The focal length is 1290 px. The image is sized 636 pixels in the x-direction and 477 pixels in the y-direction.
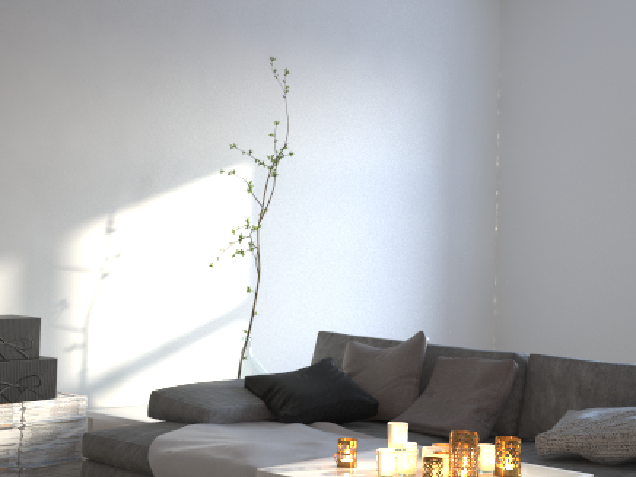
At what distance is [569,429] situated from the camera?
14.3 feet

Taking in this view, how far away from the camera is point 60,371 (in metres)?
5.42

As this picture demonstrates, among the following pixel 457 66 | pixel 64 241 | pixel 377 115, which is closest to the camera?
pixel 64 241

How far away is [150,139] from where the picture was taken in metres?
5.75

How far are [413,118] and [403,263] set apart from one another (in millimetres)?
807

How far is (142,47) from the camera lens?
5.70 metres

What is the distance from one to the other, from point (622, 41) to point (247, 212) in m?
2.53

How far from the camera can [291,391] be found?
5.03 metres

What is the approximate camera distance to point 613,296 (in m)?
7.33

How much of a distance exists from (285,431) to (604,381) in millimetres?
1190

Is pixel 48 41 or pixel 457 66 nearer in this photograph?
pixel 48 41

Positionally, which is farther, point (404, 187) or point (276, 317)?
point (404, 187)

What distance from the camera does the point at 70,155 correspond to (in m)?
5.42

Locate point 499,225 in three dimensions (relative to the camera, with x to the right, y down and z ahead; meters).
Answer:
(1.09, -0.08, 7.83)

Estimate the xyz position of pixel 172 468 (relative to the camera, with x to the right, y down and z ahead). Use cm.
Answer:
(-49, 78, 444)

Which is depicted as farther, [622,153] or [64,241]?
[622,153]

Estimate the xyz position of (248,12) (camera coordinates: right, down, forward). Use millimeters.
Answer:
(-335, -1094, 6204)

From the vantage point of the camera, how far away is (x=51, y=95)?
5334 millimetres

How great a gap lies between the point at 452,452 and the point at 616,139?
13.5 feet

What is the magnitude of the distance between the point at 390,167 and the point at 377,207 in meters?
0.25

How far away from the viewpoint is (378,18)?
6.96 m

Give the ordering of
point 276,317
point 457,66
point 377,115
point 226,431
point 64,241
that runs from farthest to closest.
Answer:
point 457,66 > point 377,115 > point 276,317 > point 64,241 > point 226,431

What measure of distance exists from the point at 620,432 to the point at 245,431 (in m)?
1.34
